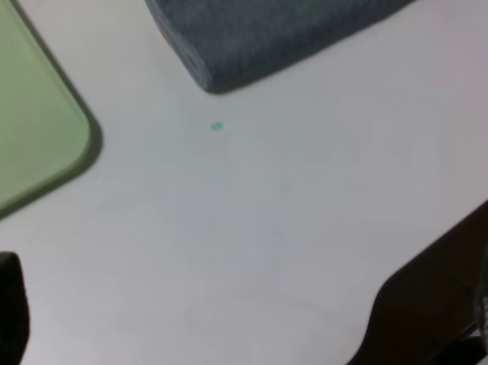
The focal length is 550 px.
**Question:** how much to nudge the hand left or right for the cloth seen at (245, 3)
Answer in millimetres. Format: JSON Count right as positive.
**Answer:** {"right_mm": 12}

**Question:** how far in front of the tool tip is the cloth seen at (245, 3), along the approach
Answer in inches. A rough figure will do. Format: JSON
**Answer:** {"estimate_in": 14}

